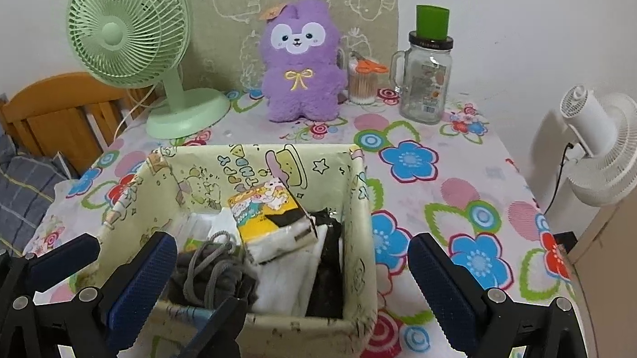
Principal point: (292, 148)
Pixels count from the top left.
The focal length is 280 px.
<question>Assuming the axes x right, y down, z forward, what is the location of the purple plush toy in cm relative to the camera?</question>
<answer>[2.2, -11.6, 42.9]</answer>
